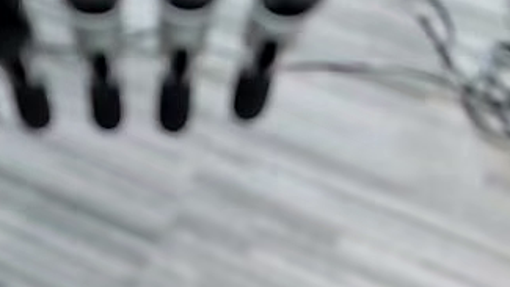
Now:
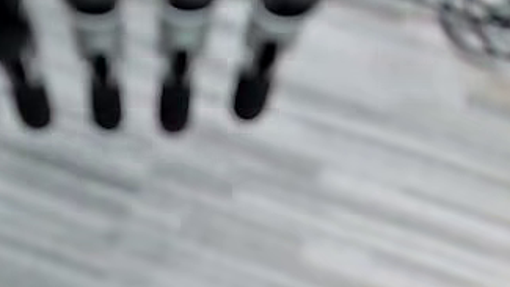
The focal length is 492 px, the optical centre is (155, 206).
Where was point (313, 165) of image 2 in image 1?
[331, 231]
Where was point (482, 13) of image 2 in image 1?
[504, 97]
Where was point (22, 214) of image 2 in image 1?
[47, 254]
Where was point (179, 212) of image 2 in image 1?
[196, 265]
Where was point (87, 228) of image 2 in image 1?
[106, 273]
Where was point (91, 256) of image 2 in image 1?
out of view
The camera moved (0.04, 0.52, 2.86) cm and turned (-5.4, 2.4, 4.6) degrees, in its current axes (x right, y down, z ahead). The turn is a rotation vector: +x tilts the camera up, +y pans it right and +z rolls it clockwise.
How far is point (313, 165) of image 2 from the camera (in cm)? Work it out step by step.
Same point in image 1: (331, 231)
Lens distortion: small
Without the rotation = (331, 231) rotated by (5.4, -2.4, -4.6) degrees = (308, 171)
Shift in y = 171 - 165 = 6 px, too small to triangulate
Estimated depth: about 67.8 cm
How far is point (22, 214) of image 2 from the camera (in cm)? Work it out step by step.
Same point in image 1: (47, 254)
Lens distortion: small
Without the rotation = (47, 254) rotated by (5.4, -2.4, -4.6) degrees = (28, 217)
Shift in x = 28 - 22 = 6 px, too small to triangulate
Estimated depth: about 63.0 cm
